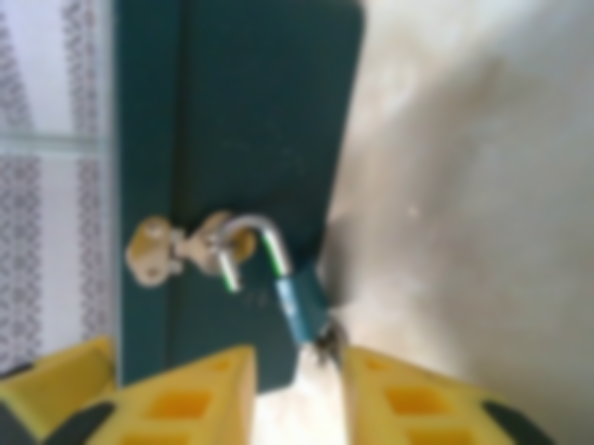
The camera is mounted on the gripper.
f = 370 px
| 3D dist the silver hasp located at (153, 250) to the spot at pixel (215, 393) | 0.06 m |
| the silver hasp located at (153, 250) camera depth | 0.11 m |
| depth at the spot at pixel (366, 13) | 0.12 m |
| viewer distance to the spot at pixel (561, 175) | 0.07 m |
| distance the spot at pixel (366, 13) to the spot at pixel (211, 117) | 0.06 m |
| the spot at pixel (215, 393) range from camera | 0.07 m |
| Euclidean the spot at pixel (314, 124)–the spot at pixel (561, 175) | 0.08 m |
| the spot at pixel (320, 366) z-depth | 0.15 m |
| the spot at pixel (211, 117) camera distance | 0.11 m |
